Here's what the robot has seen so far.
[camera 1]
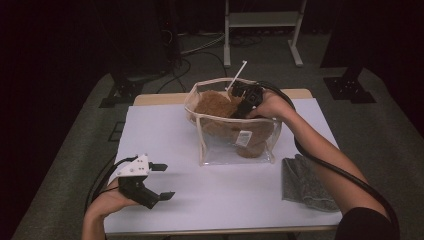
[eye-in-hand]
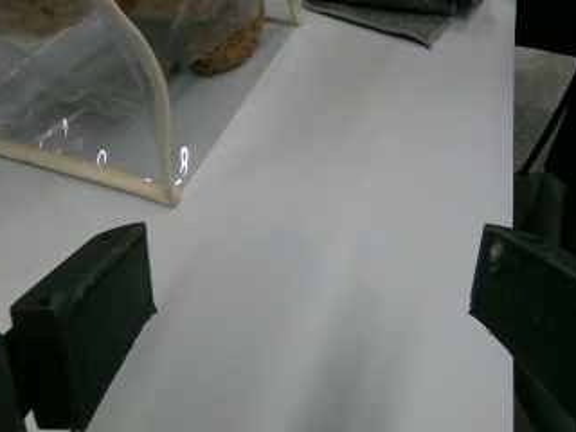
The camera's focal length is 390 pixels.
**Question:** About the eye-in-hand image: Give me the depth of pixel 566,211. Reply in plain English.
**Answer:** The estimated depth of pixel 566,211 from the camera is 0.368 metres.

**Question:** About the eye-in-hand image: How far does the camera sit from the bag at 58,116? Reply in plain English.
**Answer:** Measured from the camera, the bag at 58,116 is 0.291 metres away.

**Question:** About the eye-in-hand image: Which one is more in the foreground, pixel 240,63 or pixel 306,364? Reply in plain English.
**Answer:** Of pixel 240,63 and pixel 306,364, the shallower in depth is pixel 306,364.

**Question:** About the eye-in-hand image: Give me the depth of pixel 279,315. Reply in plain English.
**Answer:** Pixel 279,315 appears at a camera distance of 0.206 metres.

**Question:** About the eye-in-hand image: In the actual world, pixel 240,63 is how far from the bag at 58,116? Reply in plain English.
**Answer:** Measured in 3D, the distance from pixel 240,63 to the bag at 58,116 is 0.151 metres.

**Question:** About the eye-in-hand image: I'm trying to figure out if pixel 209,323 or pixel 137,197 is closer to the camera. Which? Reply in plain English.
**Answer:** Depth-wise, of pixel 209,323 and pixel 137,197, the nearer is pixel 209,323.

